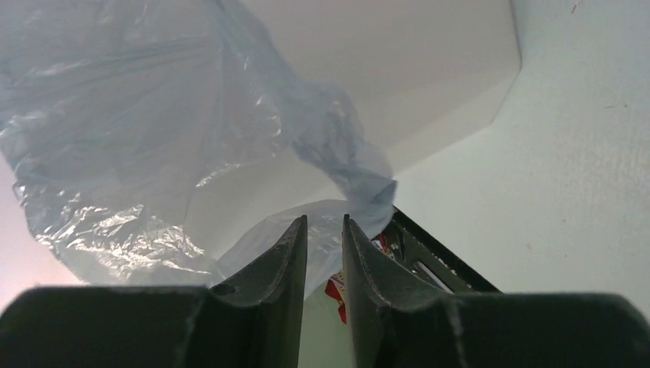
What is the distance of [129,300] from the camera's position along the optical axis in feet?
0.104

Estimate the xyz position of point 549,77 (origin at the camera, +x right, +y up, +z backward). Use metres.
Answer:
(0.150, 0.072, -0.221)

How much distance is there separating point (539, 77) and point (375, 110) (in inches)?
5.01

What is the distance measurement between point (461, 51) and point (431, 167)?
208 mm

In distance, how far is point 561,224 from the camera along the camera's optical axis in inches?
10.14

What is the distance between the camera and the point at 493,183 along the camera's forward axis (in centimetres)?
31.4

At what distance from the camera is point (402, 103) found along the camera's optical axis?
0.205 metres

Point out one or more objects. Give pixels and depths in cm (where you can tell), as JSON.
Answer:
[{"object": "bin", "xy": [429, 68], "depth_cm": 20.5}, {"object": "crinkled film", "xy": [153, 115]}]

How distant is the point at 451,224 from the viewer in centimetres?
41.3

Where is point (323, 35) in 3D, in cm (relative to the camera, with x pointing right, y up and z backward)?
(-0.2, 7.6, -16.9)

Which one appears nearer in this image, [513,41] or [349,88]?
[349,88]

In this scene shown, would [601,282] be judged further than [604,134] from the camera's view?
Yes

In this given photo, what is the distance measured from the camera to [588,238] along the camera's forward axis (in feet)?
0.785

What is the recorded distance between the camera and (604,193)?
0.216m

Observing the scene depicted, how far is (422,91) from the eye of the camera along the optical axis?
0.209m

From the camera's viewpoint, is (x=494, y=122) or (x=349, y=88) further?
(x=494, y=122)

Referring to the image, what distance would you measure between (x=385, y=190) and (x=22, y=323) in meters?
0.147

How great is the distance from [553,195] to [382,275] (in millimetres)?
238
